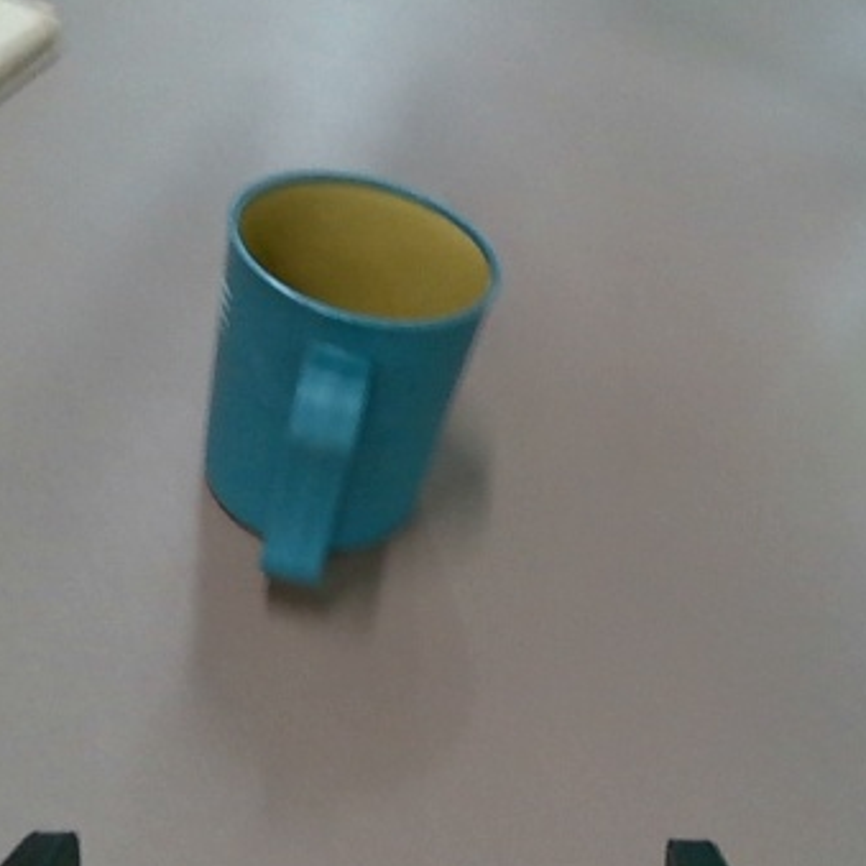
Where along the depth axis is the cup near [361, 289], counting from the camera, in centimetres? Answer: 33cm
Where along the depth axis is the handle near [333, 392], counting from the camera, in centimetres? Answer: 26cm
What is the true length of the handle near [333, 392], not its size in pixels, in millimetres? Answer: 67mm
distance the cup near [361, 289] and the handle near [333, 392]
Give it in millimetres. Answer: 84mm
